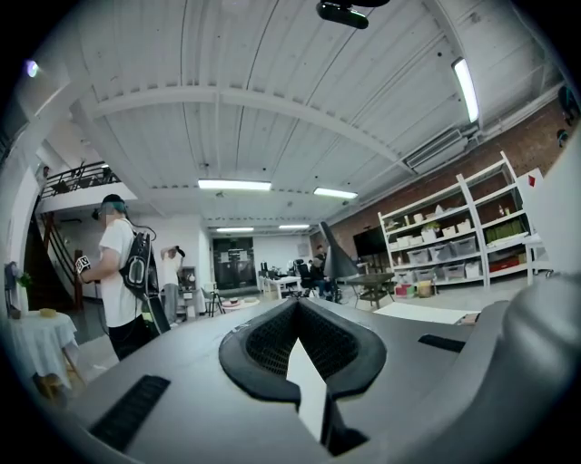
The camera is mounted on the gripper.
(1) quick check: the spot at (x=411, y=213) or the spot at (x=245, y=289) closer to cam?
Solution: spot at (x=411, y=213)
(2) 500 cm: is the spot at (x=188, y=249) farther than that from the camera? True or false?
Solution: False.
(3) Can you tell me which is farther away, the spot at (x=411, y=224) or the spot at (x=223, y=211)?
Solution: spot at (x=223, y=211)
